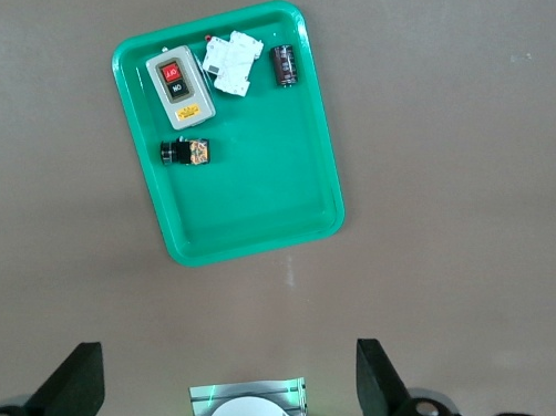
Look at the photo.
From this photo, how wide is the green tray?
0.264 metres.
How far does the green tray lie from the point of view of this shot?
0.634 metres.
